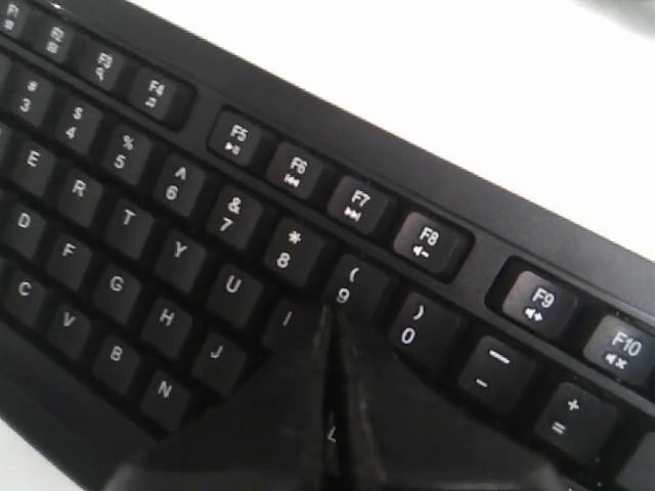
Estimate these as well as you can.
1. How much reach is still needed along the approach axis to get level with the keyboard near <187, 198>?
1.4 inches
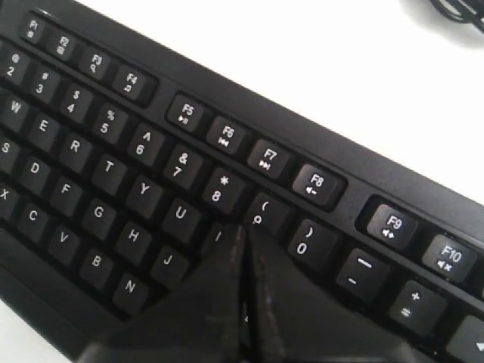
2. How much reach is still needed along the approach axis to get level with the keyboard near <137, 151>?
1.8 inches
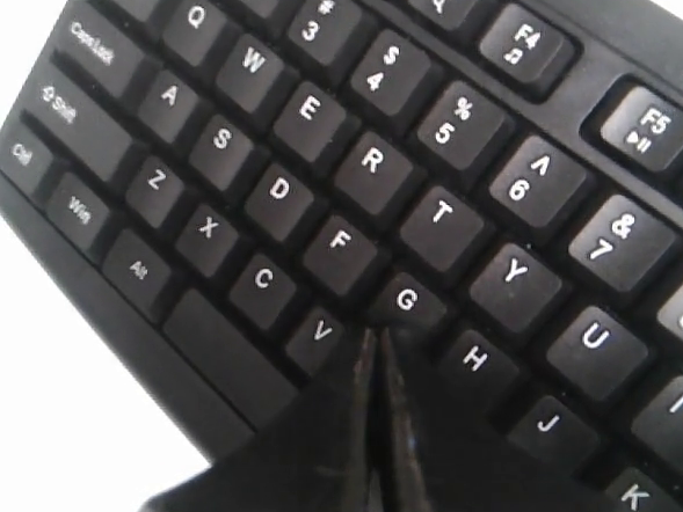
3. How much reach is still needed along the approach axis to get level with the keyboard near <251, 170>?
1.2 inches
